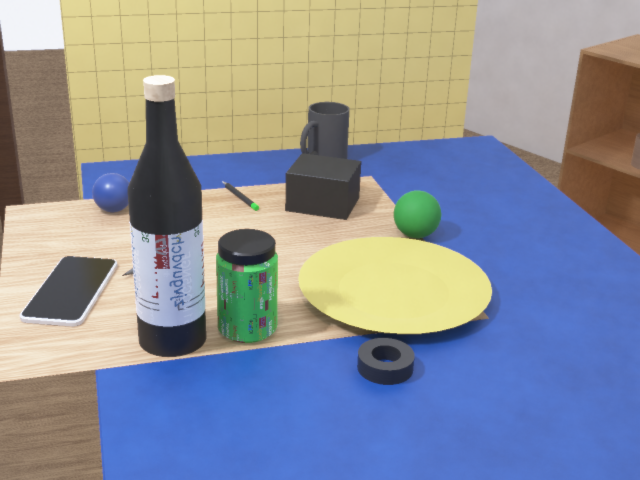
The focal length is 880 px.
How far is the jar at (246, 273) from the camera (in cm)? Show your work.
Physical size ≈ 12.6 cm
Edges: (246, 229), (246, 342)
Size in pixels = 342 - 229 = 113 px
Distance from the camera = focal length · physical size / size in pixels = 880 · 12.6 / 113 = 98.1 cm
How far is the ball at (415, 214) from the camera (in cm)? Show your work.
Physical size ≈ 6.4 cm
Edges: (393, 214), (440, 214)
Size in pixels = 440 - 393 = 47 px
Distance from the camera = focal length · physical size / size in pixels = 880 · 6.4 / 47 = 119.8 cm
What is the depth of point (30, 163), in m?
3.771
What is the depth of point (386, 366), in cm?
93.2
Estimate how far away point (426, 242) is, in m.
1.196
